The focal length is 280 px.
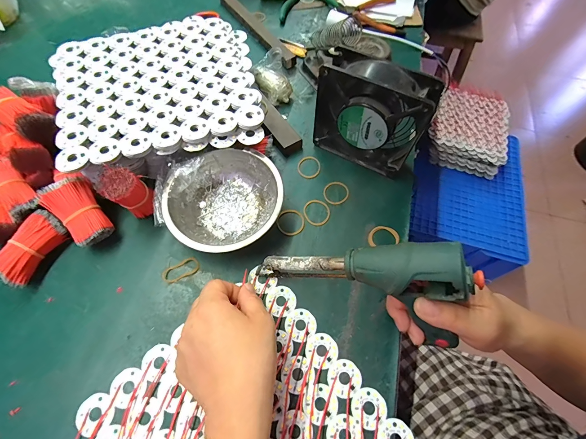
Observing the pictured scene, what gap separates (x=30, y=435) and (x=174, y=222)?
0.215 m

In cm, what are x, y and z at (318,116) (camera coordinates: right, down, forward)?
(3.1, -12.7, 34.9)

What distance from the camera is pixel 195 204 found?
1.107 feet

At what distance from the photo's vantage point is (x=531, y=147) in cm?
138.4

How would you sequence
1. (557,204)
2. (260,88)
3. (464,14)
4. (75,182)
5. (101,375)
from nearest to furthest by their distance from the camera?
(101,375) → (75,182) → (260,88) → (464,14) → (557,204)

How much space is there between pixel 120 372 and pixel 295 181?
27.2cm

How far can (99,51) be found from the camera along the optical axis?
1.181 feet

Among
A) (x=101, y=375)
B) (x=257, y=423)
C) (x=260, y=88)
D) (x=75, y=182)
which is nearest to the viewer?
(x=257, y=423)

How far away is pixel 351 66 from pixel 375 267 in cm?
21.8

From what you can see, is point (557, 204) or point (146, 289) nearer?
point (146, 289)

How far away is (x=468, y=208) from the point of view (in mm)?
905

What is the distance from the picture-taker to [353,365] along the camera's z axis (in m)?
0.269

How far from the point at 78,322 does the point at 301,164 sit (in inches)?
11.80

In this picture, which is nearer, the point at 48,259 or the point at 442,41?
the point at 48,259

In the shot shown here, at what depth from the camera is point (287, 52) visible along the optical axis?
46.0 centimetres

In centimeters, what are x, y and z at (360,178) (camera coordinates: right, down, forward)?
(8.8, -5.3, 36.7)

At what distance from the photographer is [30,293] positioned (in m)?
0.295

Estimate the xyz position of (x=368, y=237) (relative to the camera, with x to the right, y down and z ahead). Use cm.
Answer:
(8.8, 2.1, 32.9)

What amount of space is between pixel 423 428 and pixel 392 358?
12.6 cm

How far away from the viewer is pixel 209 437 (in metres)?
0.192

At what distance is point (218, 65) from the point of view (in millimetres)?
353

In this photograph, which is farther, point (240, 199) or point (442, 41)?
point (442, 41)

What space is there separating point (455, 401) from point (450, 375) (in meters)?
0.050
